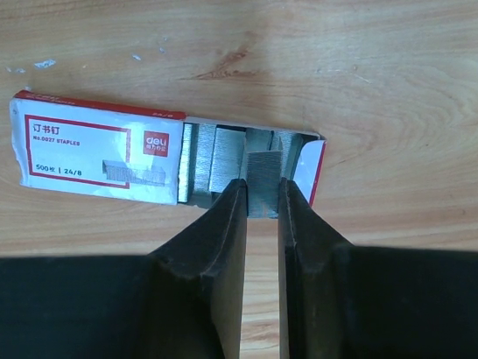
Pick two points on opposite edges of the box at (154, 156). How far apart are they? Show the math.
True size ≈ 12.5 cm
Edge pixels: (12, 136), (317, 179)
Size in the image = √((317 - 12)² + (179 - 136)²) = 308 px
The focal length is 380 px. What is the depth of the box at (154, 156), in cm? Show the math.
Distance = focal length × true size / size in the image = 380 × 12.5 / 308 = 15.4 cm
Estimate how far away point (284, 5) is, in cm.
14.4
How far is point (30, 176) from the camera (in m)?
0.16
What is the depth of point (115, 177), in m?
0.16
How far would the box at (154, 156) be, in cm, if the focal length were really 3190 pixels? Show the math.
Distance = focal length × true size / size in the image = 3190 × 12.5 / 308 = 129.5 cm
